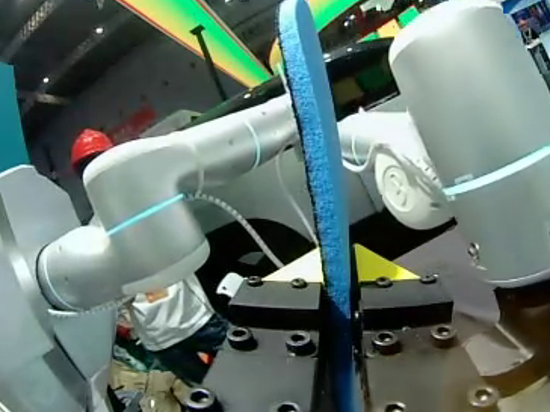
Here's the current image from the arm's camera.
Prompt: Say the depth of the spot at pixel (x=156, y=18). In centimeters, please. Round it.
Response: 546

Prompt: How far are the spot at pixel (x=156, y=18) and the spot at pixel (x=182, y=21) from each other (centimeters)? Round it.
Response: 58

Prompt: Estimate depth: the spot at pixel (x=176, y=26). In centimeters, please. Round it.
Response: 578

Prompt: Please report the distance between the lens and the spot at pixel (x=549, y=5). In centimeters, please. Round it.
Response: 418

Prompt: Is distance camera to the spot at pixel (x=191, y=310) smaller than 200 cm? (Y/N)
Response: Y

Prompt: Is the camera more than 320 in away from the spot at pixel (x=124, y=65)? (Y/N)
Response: N

